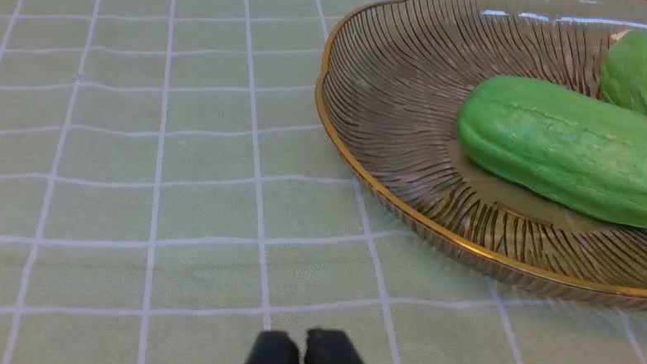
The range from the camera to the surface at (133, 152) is 34.3 centimeters.
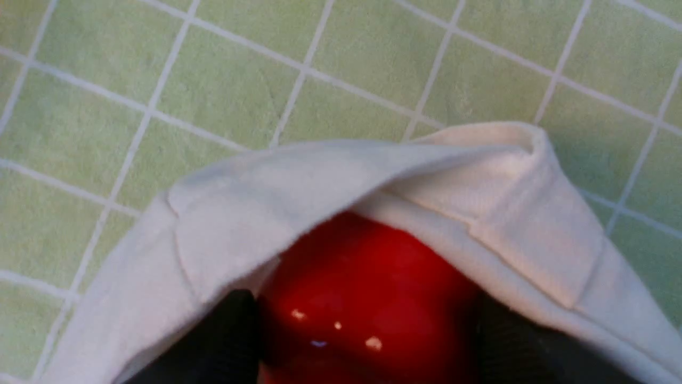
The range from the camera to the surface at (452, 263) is 10.6 centimeters.
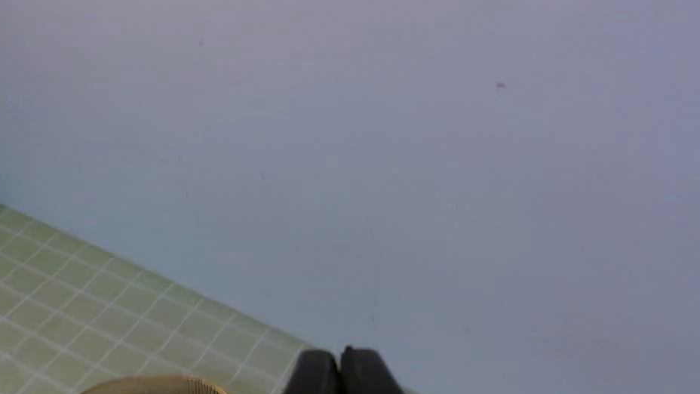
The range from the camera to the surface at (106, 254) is 89.2 centimeters.
